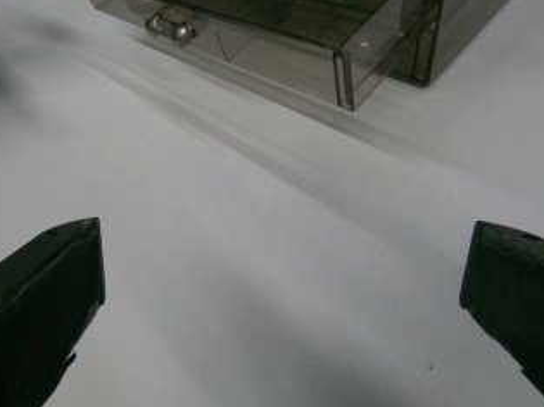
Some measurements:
* **the spot at (496, 176) depth estimate:** 0.169 m
* **depth to the spot at (185, 209):** 0.192 m
* **the spot at (38, 313) camera distance:** 0.061 m
* **depth offset the spot at (164, 64) relative to the spot at (292, 138):** 0.068 m
* **the spot at (227, 375) distance from lens:** 0.143 m
* **the spot at (472, 283) z distance from camera:** 0.089 m
